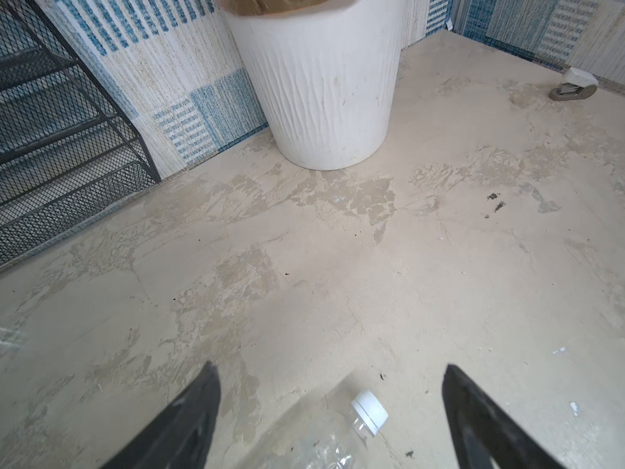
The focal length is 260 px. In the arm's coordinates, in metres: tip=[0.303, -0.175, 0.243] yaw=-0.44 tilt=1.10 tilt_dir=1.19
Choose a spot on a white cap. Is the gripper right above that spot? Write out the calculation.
White cap: pixel (370, 409)
Spot straight below the gripper: (352, 409)
Gap right in the image: about 0.017 m
Gap up in the image: about 0.000 m
Image right, in the arm's axes = (cos(yaw), sin(yaw)) = (cos(-0.44), sin(-0.44)) = (0.905, -0.426)
Image up, in the arm's axes = (-sin(yaw), cos(yaw)) = (0.426, 0.905)
Move = gap right * image right + gap up * image up = 0.017 * (0.905, -0.426) + 0.000 * (0.426, 0.905) = (0.015, -0.007) m
Goal = tip + move = (0.303, -0.175) + (0.015, -0.007) = (0.318, -0.182) m
Distance to move = sqrt(0.015^2 + (-0.007)^2) = 0.017 m
Lined up (within 0.02 m)? 0.017 < 0.02, so yes
